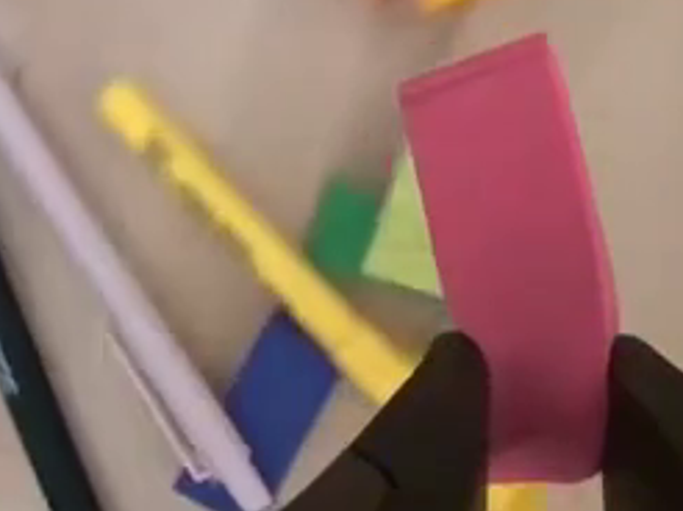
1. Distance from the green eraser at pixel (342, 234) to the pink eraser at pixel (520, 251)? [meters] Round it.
0.11 meters
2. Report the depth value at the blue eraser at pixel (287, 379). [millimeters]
210 millimeters
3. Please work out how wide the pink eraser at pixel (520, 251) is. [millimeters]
20 millimeters
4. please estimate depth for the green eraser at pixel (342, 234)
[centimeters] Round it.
21 centimeters
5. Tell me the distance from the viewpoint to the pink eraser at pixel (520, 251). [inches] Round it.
4 inches
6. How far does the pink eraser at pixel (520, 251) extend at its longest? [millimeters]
50 millimeters
